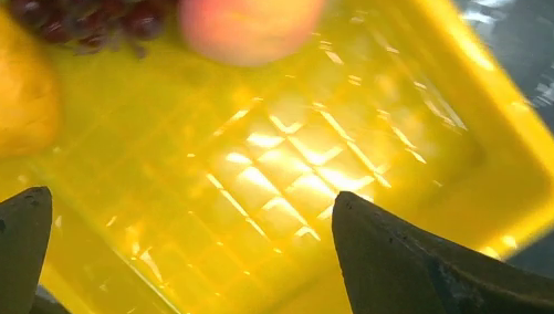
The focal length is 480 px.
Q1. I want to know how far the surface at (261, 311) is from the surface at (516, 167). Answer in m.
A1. 0.175 meters

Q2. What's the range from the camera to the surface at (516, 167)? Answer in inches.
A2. 10.5 inches

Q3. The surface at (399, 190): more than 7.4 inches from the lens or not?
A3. yep

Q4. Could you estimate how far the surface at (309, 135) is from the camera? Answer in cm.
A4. 29.5 centimeters

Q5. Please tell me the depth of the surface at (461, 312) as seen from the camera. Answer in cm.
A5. 8.4 centimeters

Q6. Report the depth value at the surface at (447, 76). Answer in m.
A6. 0.261 meters

